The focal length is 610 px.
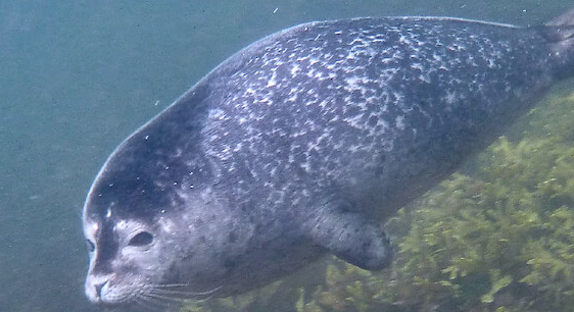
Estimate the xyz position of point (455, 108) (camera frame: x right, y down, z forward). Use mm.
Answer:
(1158, -328, 4073)

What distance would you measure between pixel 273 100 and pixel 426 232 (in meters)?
1.64

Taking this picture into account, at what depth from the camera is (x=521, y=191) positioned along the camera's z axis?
4437 mm

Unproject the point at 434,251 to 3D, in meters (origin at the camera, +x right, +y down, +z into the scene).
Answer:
(1.10, 0.71, 4.40)

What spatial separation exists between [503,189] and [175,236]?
2.54m

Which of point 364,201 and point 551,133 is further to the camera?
point 551,133

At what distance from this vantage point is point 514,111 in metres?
4.52

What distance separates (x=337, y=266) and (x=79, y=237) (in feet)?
20.9

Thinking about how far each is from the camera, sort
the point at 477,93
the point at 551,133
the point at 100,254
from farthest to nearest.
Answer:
the point at 551,133, the point at 477,93, the point at 100,254

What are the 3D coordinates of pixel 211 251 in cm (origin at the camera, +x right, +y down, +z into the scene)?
(-41, 54, 354)

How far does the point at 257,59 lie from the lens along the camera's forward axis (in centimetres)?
431

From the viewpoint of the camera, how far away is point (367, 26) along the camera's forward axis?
4.50m

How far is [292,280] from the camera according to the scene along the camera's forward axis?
4.91m

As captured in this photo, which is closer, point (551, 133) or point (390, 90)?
point (390, 90)

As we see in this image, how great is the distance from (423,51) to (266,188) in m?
1.53

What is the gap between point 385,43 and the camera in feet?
13.9

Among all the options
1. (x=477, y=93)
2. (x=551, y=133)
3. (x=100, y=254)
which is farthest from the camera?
(x=551, y=133)

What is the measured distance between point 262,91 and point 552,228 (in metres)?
2.16

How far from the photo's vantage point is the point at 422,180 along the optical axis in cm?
412

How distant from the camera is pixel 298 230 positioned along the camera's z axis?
12.1 ft

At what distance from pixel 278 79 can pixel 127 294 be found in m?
1.62

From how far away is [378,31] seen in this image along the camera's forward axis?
174 inches
